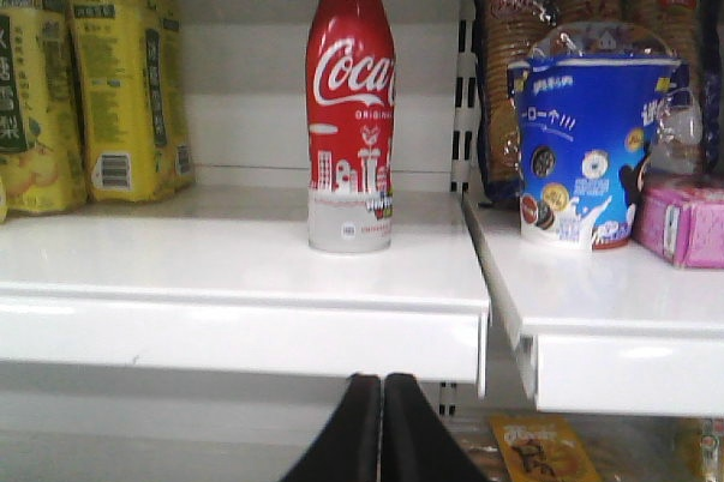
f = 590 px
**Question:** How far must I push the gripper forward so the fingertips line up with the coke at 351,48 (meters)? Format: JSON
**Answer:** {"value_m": 0.236}

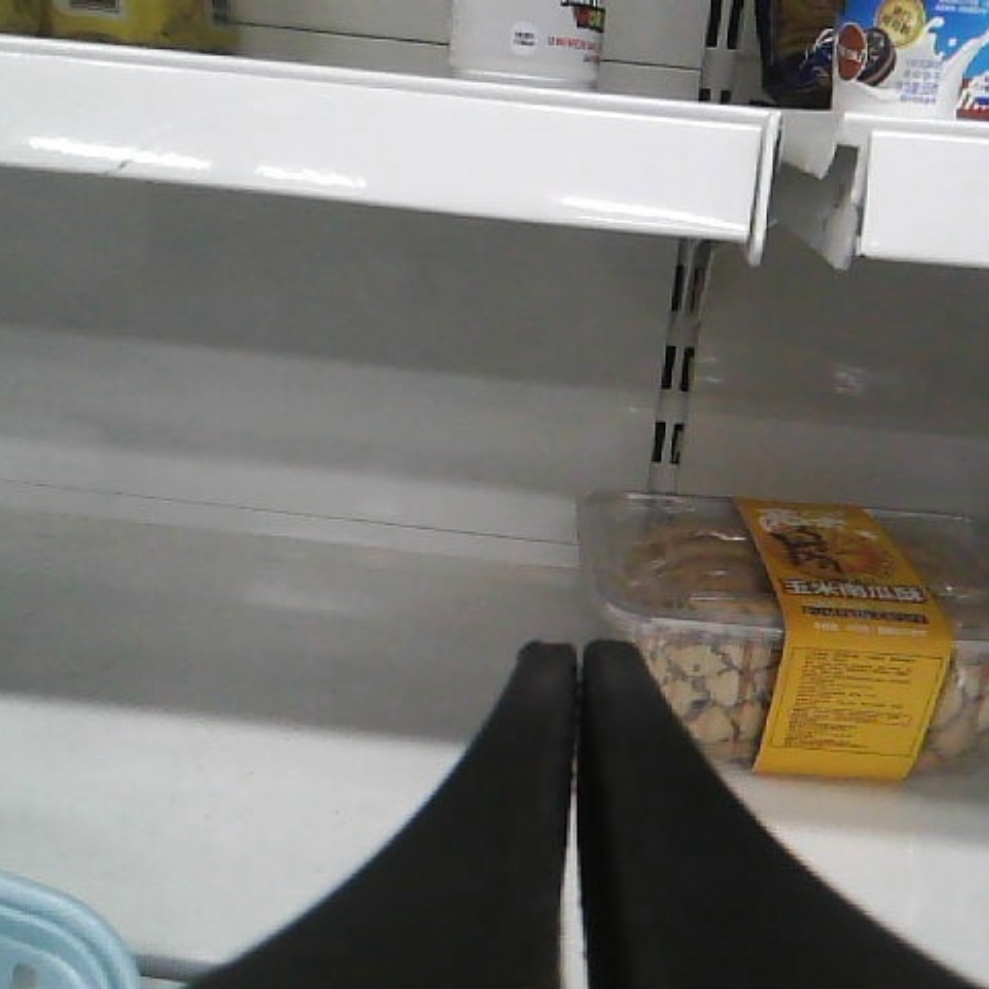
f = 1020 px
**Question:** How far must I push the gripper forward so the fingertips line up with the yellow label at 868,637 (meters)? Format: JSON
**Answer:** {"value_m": 0.277}

